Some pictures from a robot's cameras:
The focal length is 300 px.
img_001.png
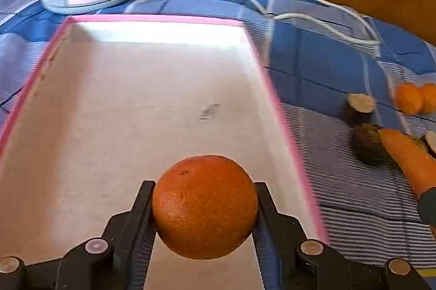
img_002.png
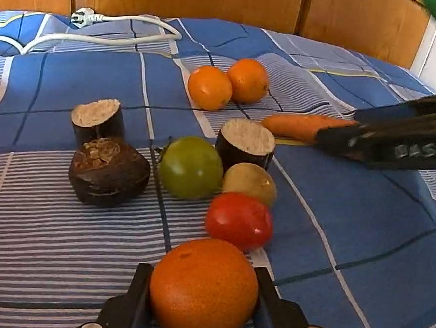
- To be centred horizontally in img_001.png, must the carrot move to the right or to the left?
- Left.
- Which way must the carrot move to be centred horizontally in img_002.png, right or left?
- Left.
